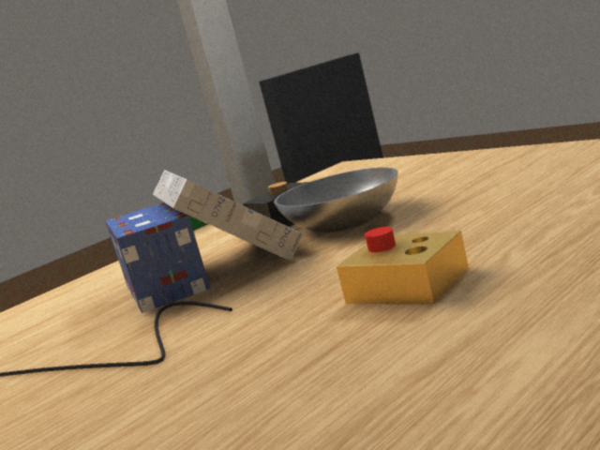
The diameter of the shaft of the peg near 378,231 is 1.0 in.
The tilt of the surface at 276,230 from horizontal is 90 degrees.
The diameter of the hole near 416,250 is 0.7 in.
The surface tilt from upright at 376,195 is 23 degrees.
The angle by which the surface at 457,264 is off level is 90 degrees.
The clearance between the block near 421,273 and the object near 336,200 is 5.4 in.
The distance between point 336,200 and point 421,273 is 9.6 in.
